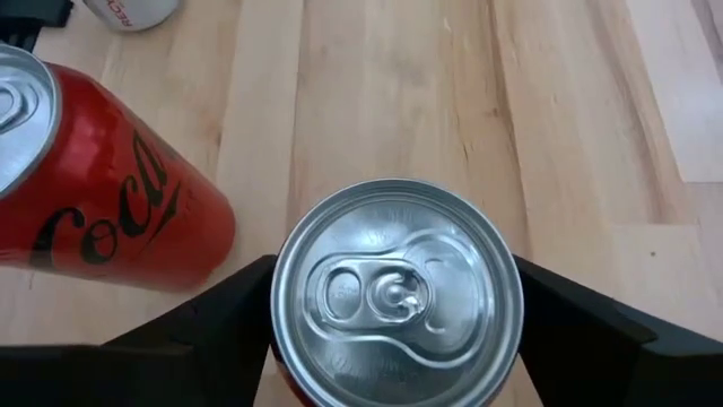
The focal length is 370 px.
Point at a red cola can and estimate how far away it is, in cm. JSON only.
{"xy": [116, 216], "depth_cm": 11.5}
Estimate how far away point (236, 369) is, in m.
0.07
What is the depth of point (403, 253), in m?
0.08
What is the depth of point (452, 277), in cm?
8.0
